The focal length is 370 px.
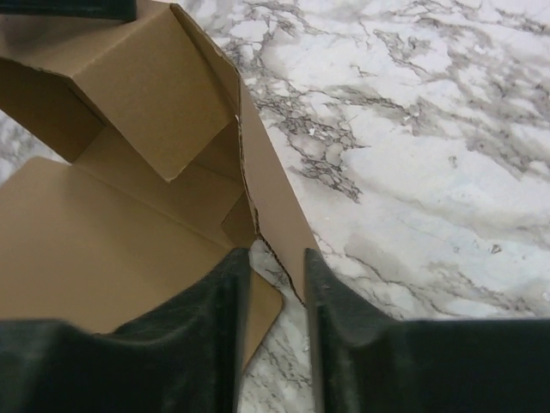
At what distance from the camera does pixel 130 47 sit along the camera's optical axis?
0.541 feet

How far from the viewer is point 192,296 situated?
0.10 meters

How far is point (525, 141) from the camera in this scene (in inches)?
11.24

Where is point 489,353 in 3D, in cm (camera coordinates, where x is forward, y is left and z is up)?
(3.1, -1.8, -1.2)

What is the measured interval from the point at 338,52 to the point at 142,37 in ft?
0.92

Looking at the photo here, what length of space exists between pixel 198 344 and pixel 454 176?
0.27m

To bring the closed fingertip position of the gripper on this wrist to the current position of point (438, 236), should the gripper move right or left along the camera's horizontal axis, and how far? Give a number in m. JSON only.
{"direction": "right", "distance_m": 0.118}

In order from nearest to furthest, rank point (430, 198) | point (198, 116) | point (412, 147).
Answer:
point (198, 116) < point (430, 198) < point (412, 147)

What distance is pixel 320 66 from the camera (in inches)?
15.62

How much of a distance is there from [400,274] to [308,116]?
18.0cm

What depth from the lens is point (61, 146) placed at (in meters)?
0.40

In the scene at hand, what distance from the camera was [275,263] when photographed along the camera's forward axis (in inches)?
11.48

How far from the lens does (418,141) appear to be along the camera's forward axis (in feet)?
1.03

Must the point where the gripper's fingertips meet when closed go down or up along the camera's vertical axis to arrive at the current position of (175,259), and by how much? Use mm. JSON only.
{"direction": "down", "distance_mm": 25}

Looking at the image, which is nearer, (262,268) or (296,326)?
(296,326)

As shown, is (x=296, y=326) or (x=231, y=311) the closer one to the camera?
(x=231, y=311)

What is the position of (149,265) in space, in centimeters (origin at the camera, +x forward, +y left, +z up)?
(32.3, 10.7, -5.0)

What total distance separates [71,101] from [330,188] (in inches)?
11.05

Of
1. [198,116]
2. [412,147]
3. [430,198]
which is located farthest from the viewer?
[412,147]

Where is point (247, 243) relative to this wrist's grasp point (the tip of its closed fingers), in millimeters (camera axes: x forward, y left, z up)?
(158, 23, -10)

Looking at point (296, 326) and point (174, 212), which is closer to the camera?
point (296, 326)

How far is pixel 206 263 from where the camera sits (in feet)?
1.01

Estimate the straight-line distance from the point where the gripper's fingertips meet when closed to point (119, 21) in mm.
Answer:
128

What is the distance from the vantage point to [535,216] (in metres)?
0.25

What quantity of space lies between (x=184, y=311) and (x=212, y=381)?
0.053 ft

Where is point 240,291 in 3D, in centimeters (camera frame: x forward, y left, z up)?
(11.7, 1.1, -2.6)

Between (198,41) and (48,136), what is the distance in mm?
275
